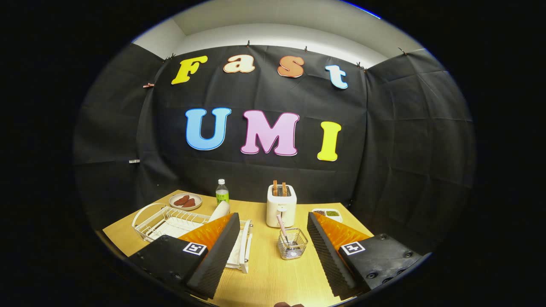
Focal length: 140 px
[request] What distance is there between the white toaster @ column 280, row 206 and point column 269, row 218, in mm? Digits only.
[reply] 93
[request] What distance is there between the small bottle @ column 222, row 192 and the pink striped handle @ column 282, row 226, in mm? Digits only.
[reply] 333
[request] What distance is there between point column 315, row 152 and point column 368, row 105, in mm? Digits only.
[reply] 689
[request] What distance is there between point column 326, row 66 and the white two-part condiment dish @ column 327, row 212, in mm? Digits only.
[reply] 1233
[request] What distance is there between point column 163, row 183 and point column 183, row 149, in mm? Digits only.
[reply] 400
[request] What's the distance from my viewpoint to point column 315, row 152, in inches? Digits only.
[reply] 35.6
